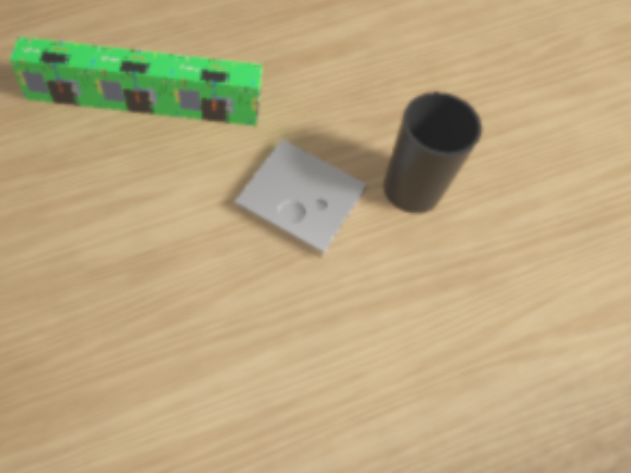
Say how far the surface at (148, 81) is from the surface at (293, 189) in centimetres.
15
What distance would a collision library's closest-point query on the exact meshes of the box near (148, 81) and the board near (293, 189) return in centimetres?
3
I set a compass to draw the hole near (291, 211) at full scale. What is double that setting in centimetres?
2
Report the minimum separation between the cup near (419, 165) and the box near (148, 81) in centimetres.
12
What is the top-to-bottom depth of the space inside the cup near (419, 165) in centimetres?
9
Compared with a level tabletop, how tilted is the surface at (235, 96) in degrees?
89
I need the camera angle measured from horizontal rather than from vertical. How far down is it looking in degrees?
61
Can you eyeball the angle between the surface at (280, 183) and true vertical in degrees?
90
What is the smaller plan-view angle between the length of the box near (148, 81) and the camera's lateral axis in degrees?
4
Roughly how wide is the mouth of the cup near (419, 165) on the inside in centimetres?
5
